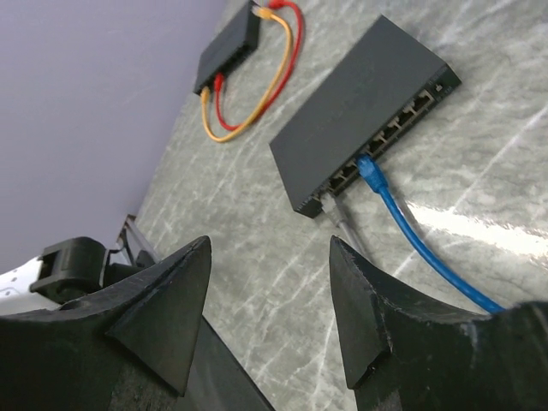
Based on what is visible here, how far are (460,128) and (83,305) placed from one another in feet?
0.780

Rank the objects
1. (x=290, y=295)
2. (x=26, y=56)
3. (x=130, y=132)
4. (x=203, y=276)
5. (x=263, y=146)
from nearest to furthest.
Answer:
(x=203, y=276), (x=290, y=295), (x=263, y=146), (x=26, y=56), (x=130, y=132)

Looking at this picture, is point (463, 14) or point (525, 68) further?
point (463, 14)

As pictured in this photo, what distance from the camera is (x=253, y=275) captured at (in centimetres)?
34.9

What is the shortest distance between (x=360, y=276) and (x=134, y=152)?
74.5cm

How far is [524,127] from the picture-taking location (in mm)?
197

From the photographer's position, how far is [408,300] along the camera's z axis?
0.256 ft

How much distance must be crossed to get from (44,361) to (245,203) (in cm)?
35.6

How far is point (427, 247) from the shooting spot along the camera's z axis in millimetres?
219

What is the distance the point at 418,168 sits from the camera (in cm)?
24.2

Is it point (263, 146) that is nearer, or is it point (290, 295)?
point (290, 295)

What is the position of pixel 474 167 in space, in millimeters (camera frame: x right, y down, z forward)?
(123, -23, 212)

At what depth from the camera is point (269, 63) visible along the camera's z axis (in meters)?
0.475

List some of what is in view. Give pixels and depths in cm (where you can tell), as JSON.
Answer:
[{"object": "plug", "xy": [369, 168], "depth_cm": 25.5}, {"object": "black switch", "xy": [364, 111], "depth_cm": 26.7}, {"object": "blue cable", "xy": [428, 257]}]

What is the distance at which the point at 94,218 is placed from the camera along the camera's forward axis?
73.0cm

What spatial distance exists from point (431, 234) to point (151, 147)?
0.681 metres

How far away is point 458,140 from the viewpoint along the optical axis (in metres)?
0.226

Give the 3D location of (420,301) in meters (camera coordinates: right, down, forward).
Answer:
(0.032, 0.023, 0.077)
